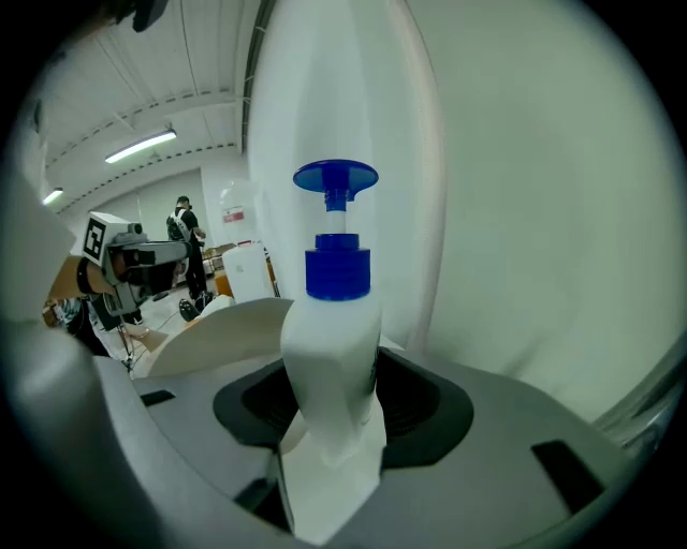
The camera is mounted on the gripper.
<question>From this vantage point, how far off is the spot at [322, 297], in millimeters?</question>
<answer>68 millimeters</answer>
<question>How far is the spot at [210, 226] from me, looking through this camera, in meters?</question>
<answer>2.964 meters</answer>
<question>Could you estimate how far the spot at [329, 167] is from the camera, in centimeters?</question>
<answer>6.1 centimeters</answer>
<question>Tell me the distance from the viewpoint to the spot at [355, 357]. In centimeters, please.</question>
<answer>6.3 centimeters</answer>
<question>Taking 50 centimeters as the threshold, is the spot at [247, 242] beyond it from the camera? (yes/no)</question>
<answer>yes</answer>
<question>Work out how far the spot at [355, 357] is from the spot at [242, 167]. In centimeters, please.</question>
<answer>432.7 centimeters</answer>
